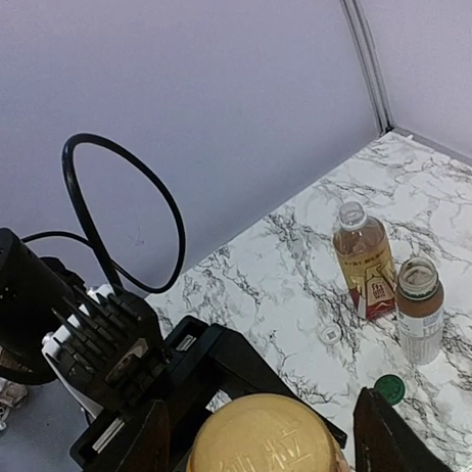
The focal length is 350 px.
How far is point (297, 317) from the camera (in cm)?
52.7
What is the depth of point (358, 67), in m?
0.72
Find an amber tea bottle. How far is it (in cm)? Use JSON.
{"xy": [362, 244], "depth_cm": 38.3}
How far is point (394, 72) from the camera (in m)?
0.67
